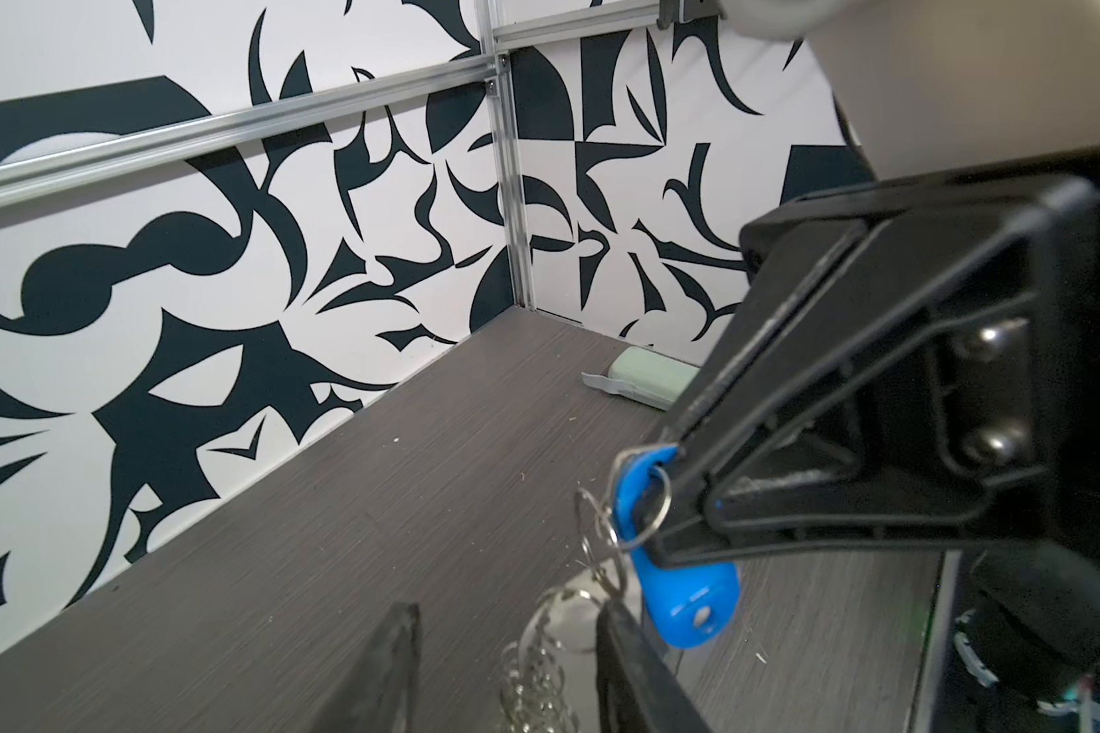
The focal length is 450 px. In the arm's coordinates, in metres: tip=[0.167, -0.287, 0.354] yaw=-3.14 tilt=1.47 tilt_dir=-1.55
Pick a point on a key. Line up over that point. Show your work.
Key: at (688, 605)
Where the gripper would land: below the picture
Offset right in the picture ≈ 0.042 m
Offset up in the picture ≈ 0.006 m
Picture right, in the arm's axes = (cos(yaw), sin(yaw)) = (cos(-3.14), sin(-3.14)) = (-1.000, -0.002)
Picture up, in the arm's axes = (-sin(yaw), cos(yaw)) = (0.002, -1.000)
Move = offset right · picture right + offset up · picture up = 0.042 · (-1.000, -0.002) + 0.006 · (0.002, -1.000) = (-0.042, -0.006) m
New position = tip + move = (0.167, -0.287) + (-0.042, -0.006) = (0.125, -0.293) m
Distance to move = √((-0.042)² + (-0.006)²) = 0.042 m
Lined up to begin with (within 0.02 m)? 0.042 ≥ 0.02, so no
